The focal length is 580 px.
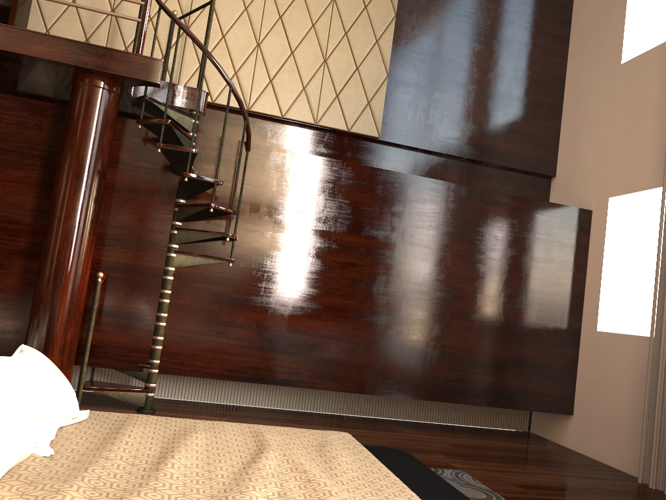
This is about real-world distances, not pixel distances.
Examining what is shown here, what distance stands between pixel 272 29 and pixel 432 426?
3746 mm

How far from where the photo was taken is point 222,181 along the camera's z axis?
397cm

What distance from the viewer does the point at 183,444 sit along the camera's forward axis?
1.95 m

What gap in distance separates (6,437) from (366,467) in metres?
1.16

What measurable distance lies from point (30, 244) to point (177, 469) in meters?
2.90

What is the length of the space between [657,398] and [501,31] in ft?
11.9

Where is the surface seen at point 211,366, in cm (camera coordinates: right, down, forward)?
(-89, 85, 422)

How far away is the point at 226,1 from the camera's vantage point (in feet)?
16.3

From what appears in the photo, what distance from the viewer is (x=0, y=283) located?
12.8 feet

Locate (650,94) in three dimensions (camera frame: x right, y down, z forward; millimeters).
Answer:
(2546, -1243, 4623)

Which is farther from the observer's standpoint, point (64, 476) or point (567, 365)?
point (567, 365)

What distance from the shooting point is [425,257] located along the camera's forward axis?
4678mm

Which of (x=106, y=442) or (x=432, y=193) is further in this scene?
(x=432, y=193)

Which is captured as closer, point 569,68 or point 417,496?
point 417,496

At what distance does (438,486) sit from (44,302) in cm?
273

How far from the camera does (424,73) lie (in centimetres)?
542

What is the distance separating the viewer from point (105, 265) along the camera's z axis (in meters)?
4.08

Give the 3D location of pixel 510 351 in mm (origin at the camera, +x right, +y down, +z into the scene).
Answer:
(1485, 844, 4815)

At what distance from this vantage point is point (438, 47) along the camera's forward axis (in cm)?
547

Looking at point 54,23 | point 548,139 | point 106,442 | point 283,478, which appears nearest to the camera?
point 283,478

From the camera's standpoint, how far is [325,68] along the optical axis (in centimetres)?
516

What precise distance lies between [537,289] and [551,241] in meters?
0.44

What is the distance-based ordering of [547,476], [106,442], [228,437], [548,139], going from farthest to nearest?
[548,139], [547,476], [228,437], [106,442]
